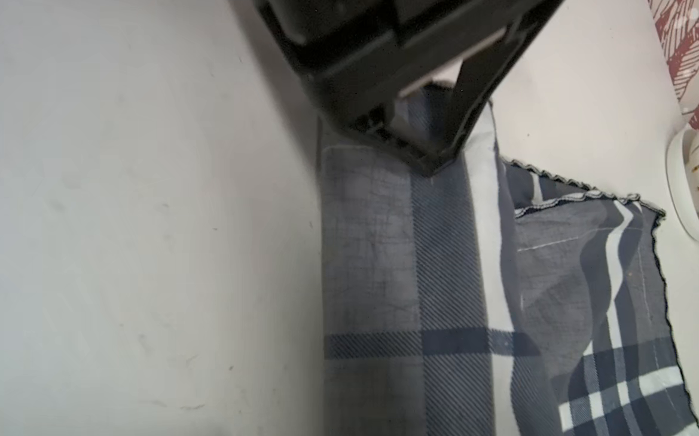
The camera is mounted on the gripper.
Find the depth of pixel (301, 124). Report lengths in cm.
16.5 centimeters
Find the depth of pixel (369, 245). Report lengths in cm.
15.0 centimeters
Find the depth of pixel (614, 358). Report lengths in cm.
23.9 centimeters
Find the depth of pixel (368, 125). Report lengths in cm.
13.1 centimeters
